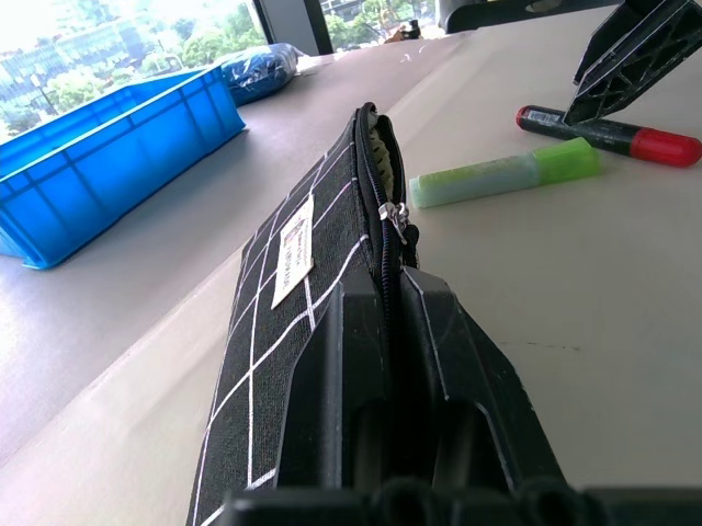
**What's the camera's distance to the grid pouch at column 295, row 329, in centimetres?**
~14.0 cm

**Report the depth value at the spot at pixel column 119, row 255. (in centimetres)**
~35.3 cm

**Depth estimate for the spot at pixel column 176, row 347, please. (in centimetres)**
~23.3 cm

**Pick the nearer of the spot at pixel column 125, row 231 and the spot at pixel column 181, row 361.**
the spot at pixel column 181, row 361

